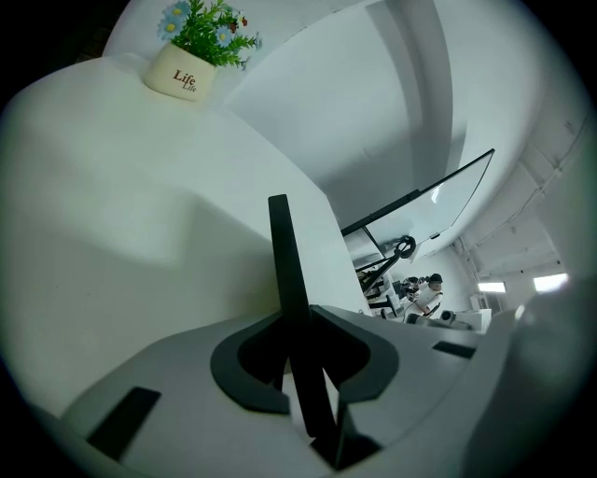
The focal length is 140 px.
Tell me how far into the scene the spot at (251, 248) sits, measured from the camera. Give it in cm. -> 15.6
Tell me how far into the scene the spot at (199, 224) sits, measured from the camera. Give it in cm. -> 11.5
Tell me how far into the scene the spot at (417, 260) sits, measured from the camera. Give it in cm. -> 366.1
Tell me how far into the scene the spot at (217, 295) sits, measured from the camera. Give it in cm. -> 10.2
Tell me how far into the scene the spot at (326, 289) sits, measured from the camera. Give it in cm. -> 25.0
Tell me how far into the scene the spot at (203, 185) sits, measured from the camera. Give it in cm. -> 13.5
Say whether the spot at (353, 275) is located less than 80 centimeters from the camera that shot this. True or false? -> true
